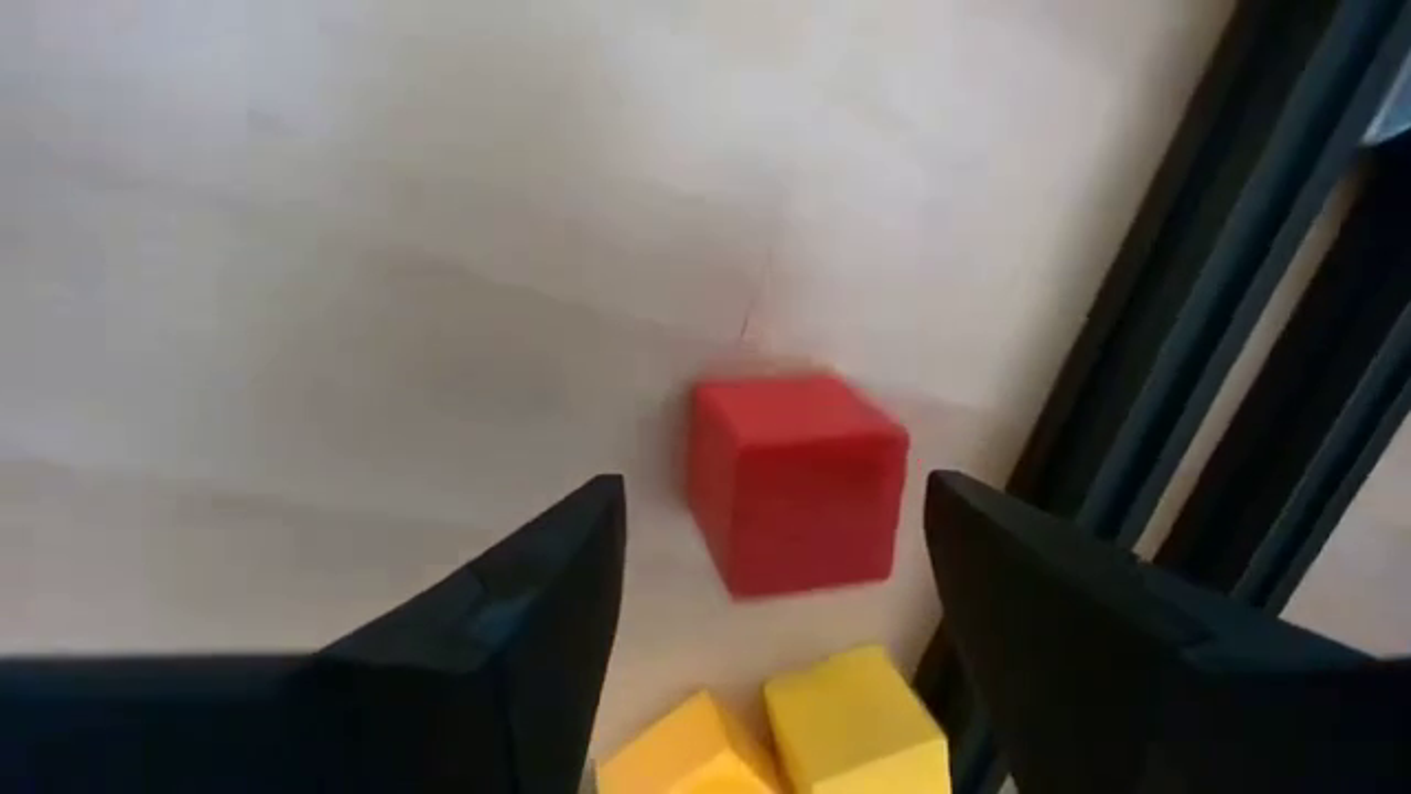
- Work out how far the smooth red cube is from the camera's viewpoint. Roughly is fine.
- Its depth is about 4 inches.
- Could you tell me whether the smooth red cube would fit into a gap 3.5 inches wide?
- yes
